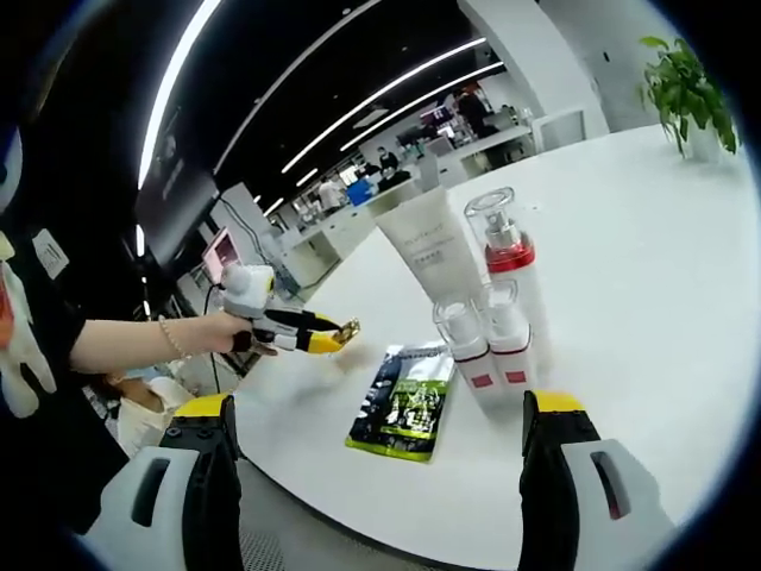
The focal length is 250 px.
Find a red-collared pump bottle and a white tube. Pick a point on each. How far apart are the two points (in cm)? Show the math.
Red-collared pump bottle: pixel (508, 250), depth ≈ 15.9 cm
White tube: pixel (423, 231), depth ≈ 18.5 cm
Offset in the image plane ≈ 5.9 cm
Depth offset = 18.5 − 15.9 = 2.6 cm
Straight-line distance = √(offset in the image plane² + depth offset²) = √(5.9² + 2.6²) = 6.4 cm
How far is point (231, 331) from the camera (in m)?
0.326
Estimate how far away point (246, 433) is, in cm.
36.8
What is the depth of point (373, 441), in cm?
23.7
